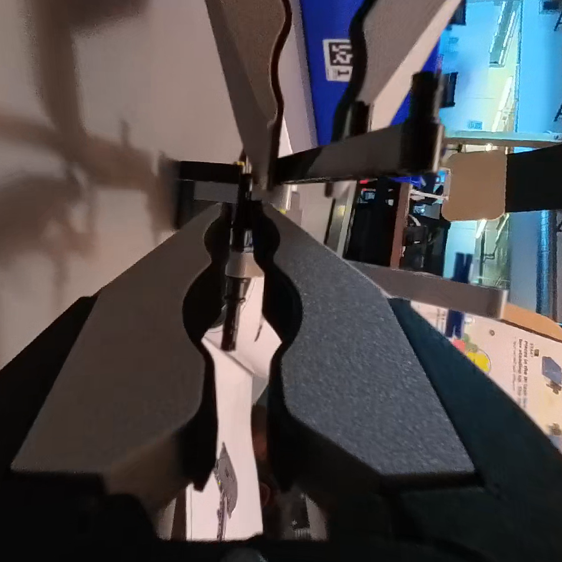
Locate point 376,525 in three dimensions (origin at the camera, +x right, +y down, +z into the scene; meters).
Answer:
(0.011, 0.029, 0.061)

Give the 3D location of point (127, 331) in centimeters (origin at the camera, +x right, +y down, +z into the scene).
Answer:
(-2.9, 0.9, 8.5)

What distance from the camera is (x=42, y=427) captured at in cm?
6.8

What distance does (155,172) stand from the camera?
0.188 meters

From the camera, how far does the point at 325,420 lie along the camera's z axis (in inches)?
2.87

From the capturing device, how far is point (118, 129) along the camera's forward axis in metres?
0.160

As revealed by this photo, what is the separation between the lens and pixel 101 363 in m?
0.078

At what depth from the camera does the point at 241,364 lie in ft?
1.065

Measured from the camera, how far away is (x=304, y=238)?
4.48 inches

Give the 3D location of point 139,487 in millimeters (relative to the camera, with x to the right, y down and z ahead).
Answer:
(-21, 29, 68)

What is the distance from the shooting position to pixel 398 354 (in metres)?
0.085

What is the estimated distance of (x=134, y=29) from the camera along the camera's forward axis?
0.160m
